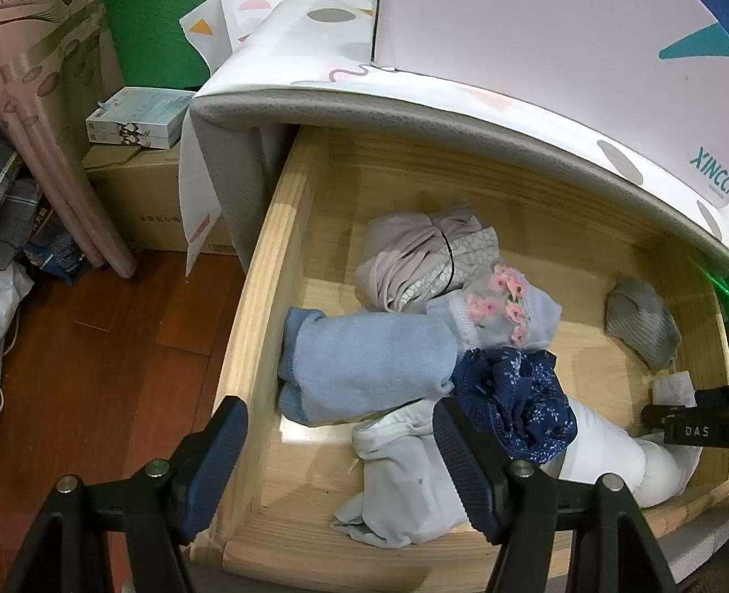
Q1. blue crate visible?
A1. no

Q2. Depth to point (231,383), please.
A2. 12.4 cm

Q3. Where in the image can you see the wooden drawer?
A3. (257,347)

